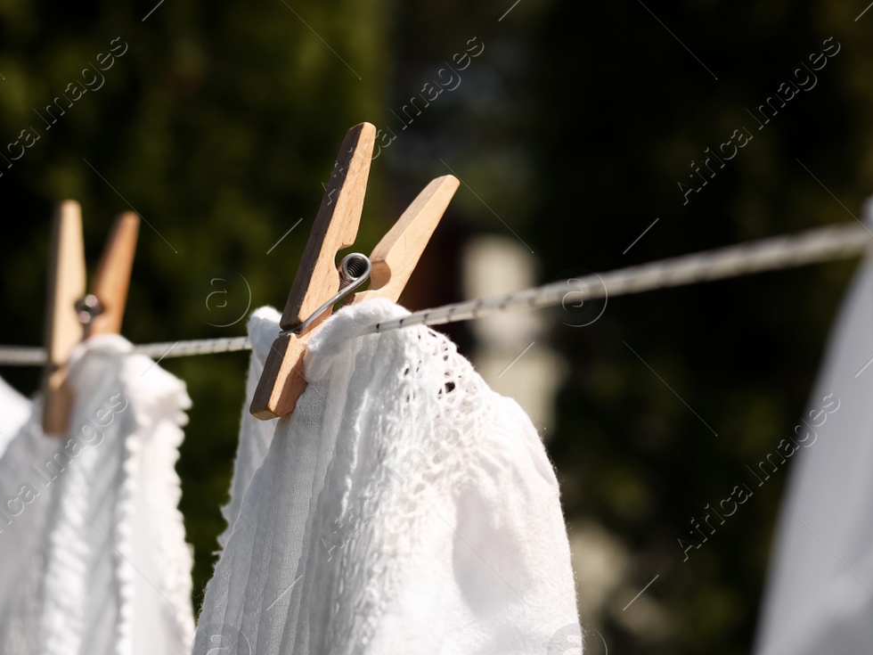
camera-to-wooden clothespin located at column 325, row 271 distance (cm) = 41.6
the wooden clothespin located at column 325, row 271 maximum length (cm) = 6.8
